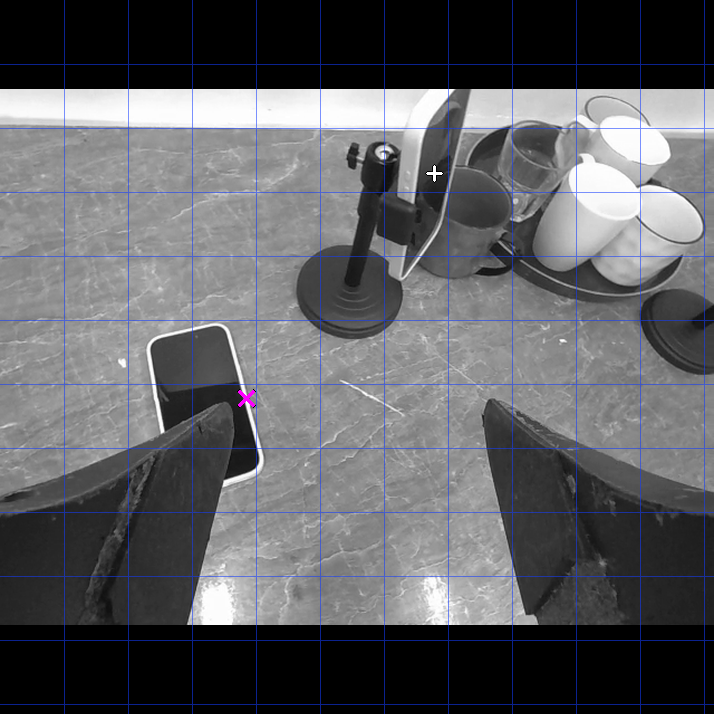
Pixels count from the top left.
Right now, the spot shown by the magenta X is 25.9 centimeters from the gripper tips.
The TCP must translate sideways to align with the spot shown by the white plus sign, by 4.9 centimeters to the right.
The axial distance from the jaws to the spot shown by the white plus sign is 19.9 centimeters.
